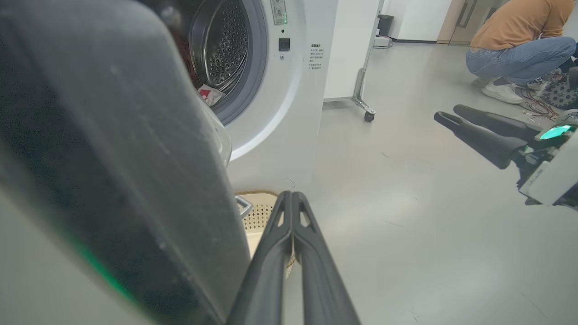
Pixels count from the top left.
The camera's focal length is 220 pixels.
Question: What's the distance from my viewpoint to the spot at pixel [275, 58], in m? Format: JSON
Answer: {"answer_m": 0.412}

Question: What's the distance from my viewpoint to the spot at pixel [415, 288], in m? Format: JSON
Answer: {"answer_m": 0.585}

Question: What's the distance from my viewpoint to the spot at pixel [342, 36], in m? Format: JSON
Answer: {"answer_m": 1.052}

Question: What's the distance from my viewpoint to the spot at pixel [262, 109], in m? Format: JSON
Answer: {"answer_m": 0.466}

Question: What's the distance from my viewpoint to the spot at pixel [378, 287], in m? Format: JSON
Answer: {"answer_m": 0.573}

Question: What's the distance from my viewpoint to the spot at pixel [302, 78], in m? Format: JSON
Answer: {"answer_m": 0.438}

